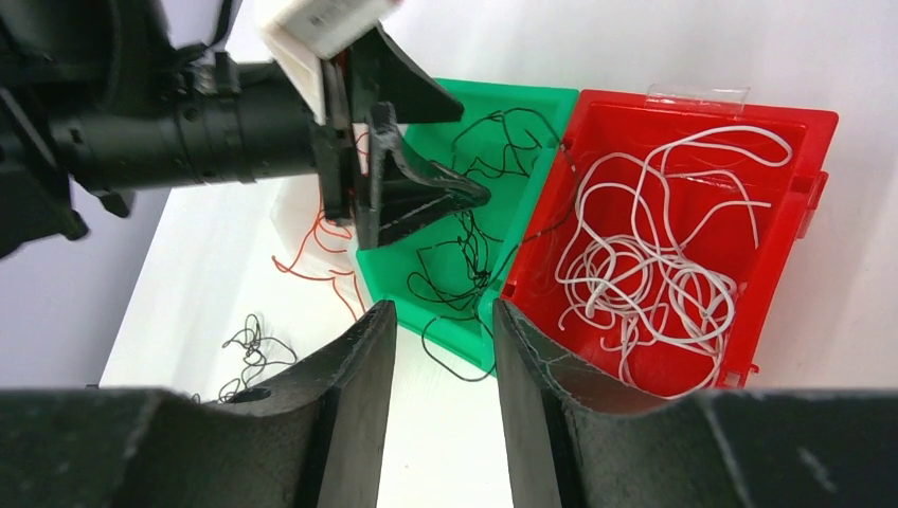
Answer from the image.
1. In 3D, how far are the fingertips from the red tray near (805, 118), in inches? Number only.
7.2
